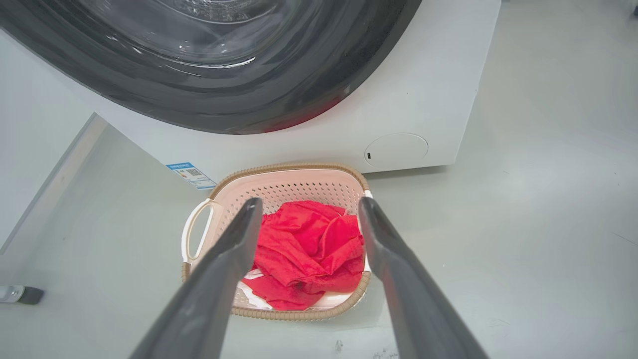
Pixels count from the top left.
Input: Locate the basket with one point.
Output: [284, 168]
